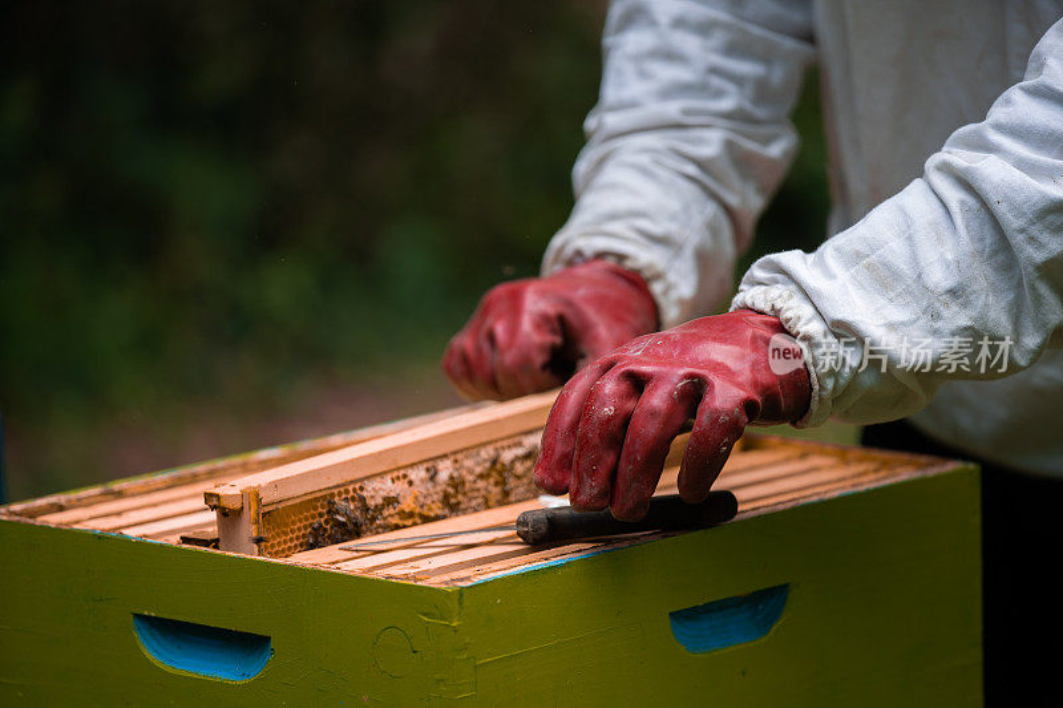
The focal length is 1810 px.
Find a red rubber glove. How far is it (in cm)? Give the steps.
Location: (661, 403)
Edges: (536, 480), (796, 344)
Span in pixels = √((796 - 536)² + (480 - 344)²) = 293 px
True span ≈ 17.8 cm
Depth = focal length · true span / span in pixels = 1810 · 17.8 / 293 = 110.0 cm
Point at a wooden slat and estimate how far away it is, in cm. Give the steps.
Location: (388, 452)
Edges: (207, 502), (556, 396)
Span in pixels = √((556 - 207)² + (502 - 396)²) = 365 px
True span ≈ 25.2 cm
Depth = focal length · true span / span in pixels = 1810 · 25.2 / 365 = 125.0 cm
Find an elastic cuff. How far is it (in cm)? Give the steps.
Location: (804, 338)
Edges: (770, 286), (829, 416)
Span in pixels = √((829 - 770)² + (416 - 286)²) = 143 px
True span ≈ 8.9 cm
Depth = focal length · true span / span in pixels = 1810 · 8.9 / 143 = 112.7 cm
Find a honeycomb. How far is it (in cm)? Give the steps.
Location: (405, 497)
Edges: (259, 539), (536, 457)
Span in pixels = √((536 - 259)² + (539 - 457)²) = 289 px
True span ≈ 20.2 cm
Depth = focal length · true span / span in pixels = 1810 · 20.2 / 289 = 126.5 cm
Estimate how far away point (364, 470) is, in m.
1.231
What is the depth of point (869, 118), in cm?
149.8
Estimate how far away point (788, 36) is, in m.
1.633
